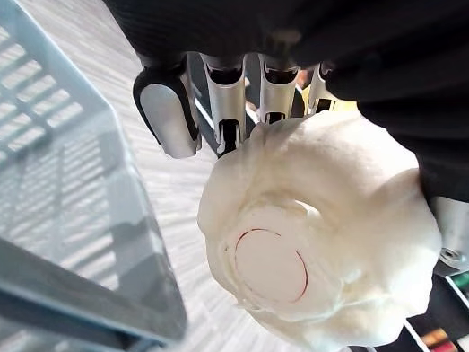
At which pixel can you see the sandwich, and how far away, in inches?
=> This photo doesn't show any sandwich.
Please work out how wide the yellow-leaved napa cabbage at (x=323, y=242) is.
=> 3.3 in
